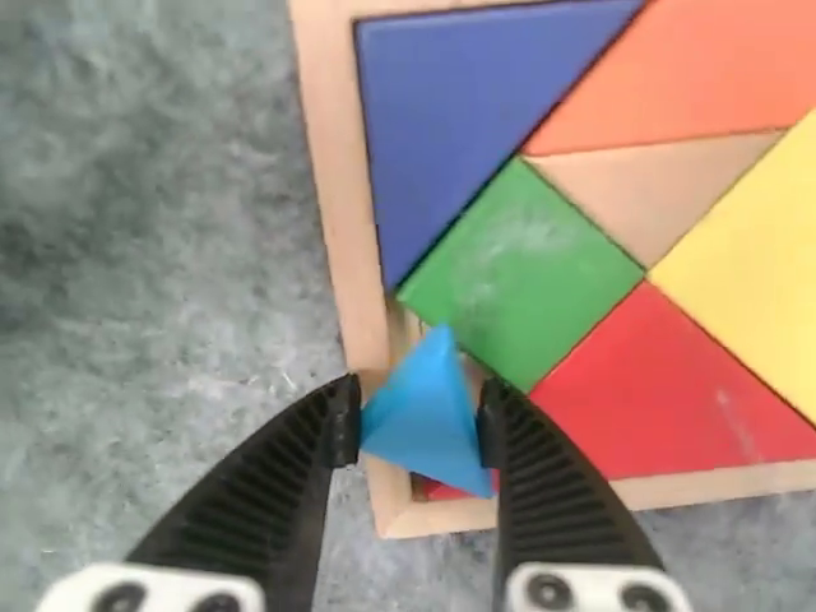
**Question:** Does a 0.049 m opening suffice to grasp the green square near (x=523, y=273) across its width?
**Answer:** yep

